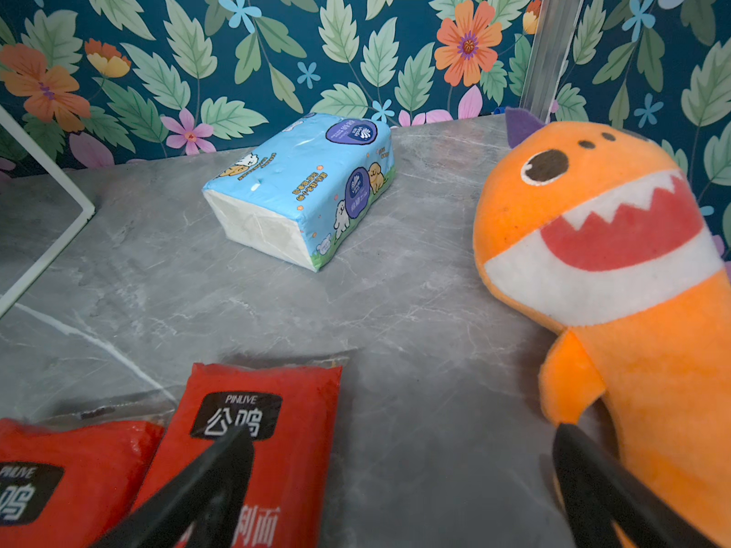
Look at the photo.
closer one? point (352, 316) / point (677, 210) point (677, 210)
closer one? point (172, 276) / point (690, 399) point (690, 399)
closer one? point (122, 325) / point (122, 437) point (122, 437)
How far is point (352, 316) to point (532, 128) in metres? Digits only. 0.168
